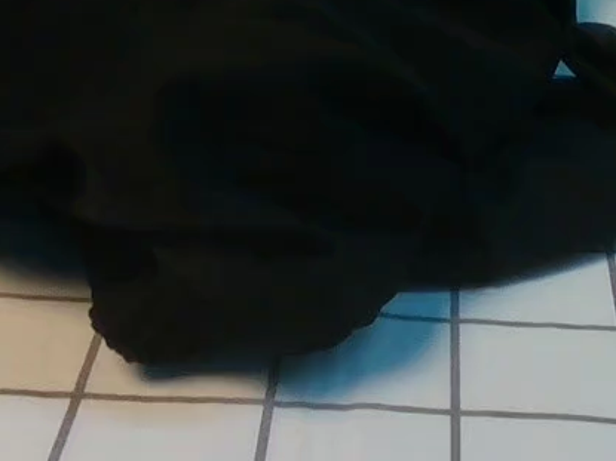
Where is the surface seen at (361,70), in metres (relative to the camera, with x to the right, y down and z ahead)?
(0.014, -0.041, 0.342)

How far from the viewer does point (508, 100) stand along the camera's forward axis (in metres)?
0.40

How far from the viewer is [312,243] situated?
0.34 m

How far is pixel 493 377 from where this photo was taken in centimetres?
35.3

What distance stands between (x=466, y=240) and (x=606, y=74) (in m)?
0.10

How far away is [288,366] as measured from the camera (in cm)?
35.7

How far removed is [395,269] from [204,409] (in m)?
0.06

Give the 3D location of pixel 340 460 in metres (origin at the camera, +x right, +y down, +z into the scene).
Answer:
(0.008, 0.056, 0.328)

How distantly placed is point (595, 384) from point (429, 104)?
87 mm

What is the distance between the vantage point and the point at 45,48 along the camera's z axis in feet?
1.21

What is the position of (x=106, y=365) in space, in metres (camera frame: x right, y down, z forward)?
(-0.052, 0.035, 0.359)

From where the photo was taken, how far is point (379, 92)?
0.35 metres

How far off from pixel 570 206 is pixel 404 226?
0.228 feet

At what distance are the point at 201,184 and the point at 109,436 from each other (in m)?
0.07

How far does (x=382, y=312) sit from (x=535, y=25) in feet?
0.38

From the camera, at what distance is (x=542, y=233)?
0.39 m

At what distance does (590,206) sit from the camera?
0.40 m

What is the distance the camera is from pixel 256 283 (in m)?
0.33
